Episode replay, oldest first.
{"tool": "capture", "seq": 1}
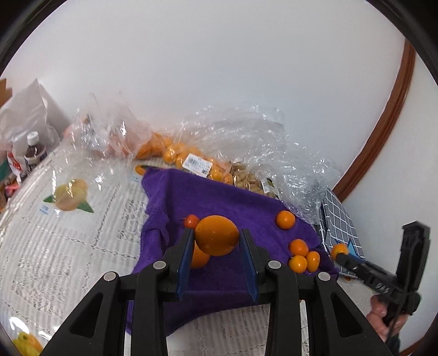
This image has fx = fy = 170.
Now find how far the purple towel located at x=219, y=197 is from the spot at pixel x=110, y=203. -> 7.6 inches.
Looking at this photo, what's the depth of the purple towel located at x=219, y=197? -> 12.6 inches.
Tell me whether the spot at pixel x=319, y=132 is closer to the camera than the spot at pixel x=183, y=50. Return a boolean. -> False
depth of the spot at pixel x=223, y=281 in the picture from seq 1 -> 7.6 inches.
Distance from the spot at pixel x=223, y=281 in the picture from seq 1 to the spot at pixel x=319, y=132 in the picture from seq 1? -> 20.8 inches.
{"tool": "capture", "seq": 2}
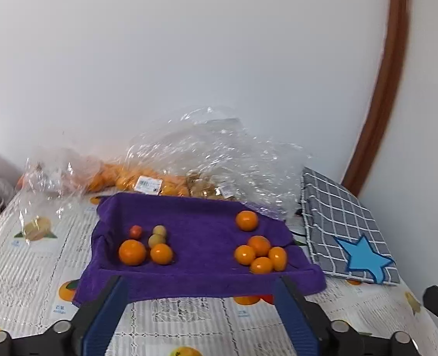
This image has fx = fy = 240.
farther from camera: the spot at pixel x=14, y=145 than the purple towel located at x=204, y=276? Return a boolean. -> True
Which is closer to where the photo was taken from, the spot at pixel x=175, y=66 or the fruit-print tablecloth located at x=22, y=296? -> The fruit-print tablecloth located at x=22, y=296.
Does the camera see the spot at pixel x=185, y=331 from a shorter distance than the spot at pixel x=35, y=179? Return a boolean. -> True
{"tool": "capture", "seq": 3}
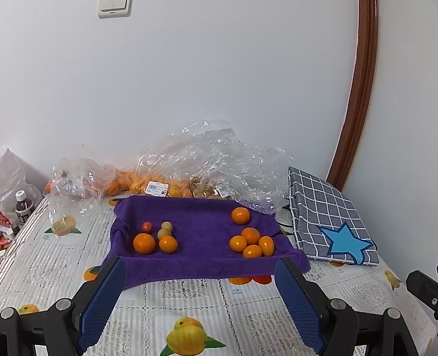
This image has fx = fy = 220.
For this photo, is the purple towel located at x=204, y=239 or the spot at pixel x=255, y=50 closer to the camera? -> The purple towel located at x=204, y=239.
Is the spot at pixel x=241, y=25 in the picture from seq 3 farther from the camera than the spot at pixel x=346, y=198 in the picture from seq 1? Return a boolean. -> False
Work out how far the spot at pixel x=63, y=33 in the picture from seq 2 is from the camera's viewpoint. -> 15.6 inches.
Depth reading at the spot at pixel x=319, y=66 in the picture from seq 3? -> 23.7 inches.
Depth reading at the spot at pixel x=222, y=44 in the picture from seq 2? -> 19.9 inches.
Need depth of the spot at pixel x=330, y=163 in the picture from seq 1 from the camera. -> 11.9 inches.
